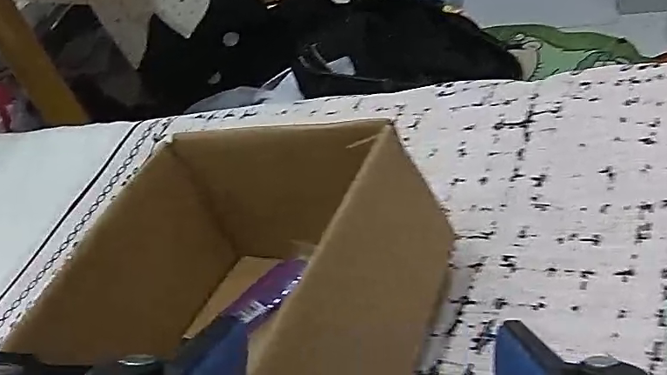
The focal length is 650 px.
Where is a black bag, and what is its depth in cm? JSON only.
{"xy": [401, 42], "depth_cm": 114.3}
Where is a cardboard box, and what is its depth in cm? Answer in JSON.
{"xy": [217, 207], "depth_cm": 38.7}
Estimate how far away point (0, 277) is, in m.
0.525
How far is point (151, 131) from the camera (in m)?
0.602
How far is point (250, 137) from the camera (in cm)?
33.6
